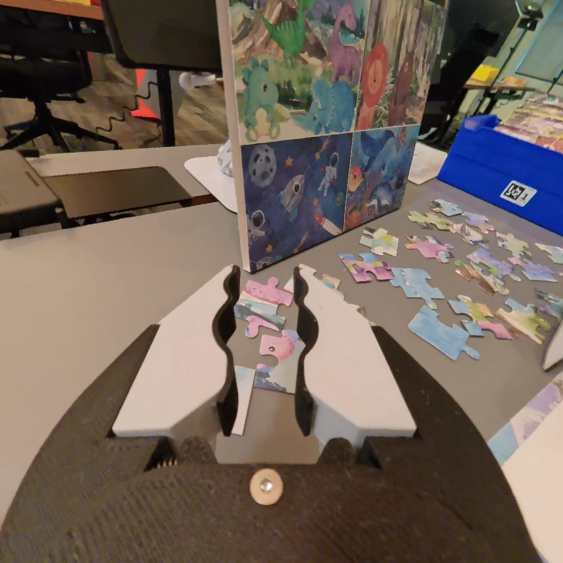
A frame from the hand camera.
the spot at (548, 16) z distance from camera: 4.692 m
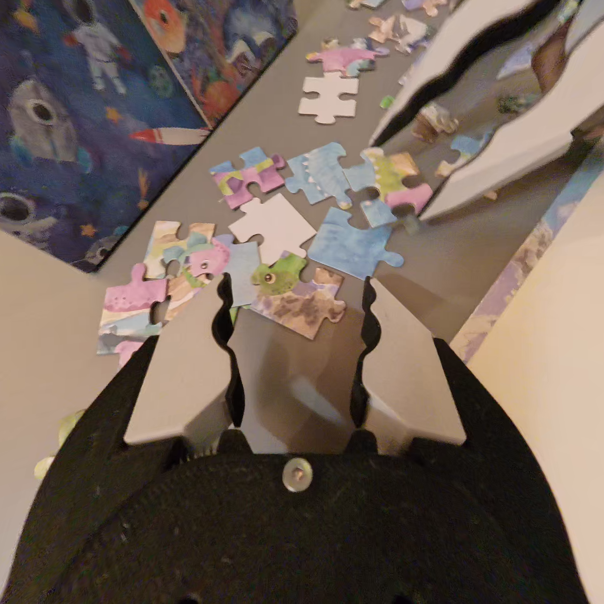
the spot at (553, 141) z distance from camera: 0.107 m
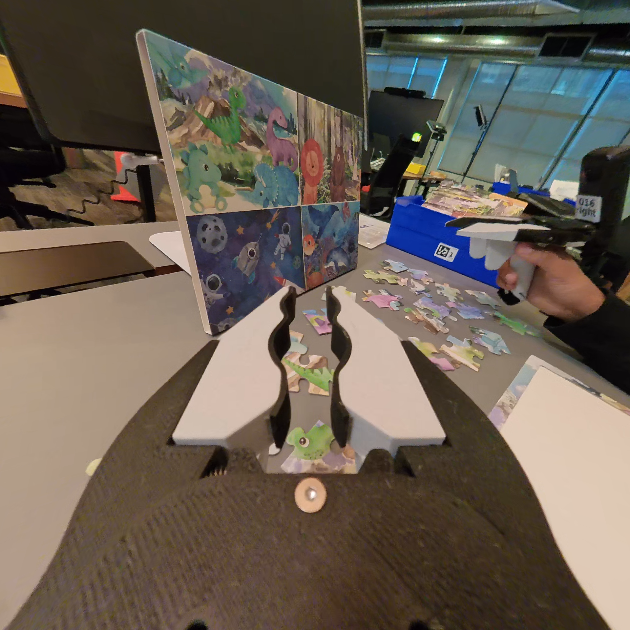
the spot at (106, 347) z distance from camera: 0.221 m
